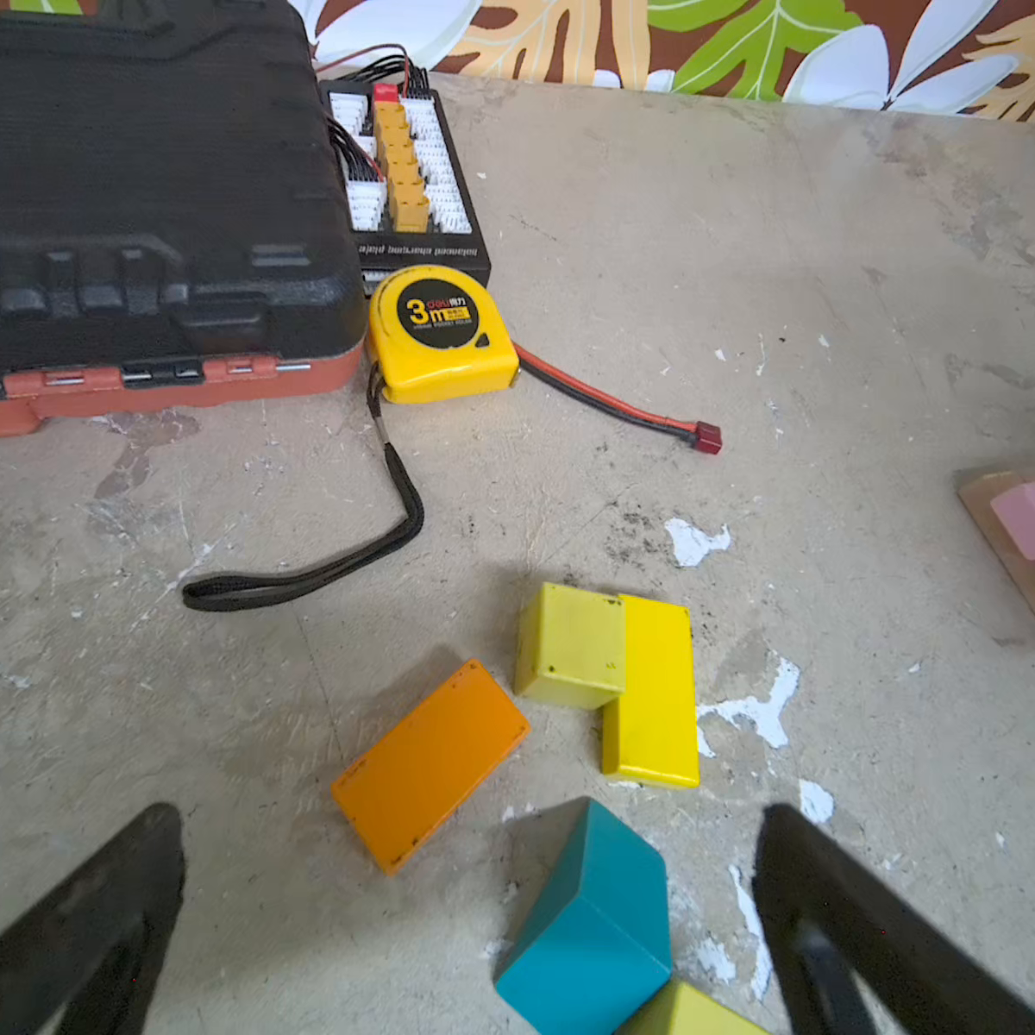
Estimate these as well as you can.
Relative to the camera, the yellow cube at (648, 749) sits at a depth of 19 cm.
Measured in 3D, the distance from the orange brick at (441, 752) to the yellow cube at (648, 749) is 7 cm.
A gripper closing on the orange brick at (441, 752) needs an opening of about 3 cm.
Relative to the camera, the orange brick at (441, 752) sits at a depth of 18 cm.
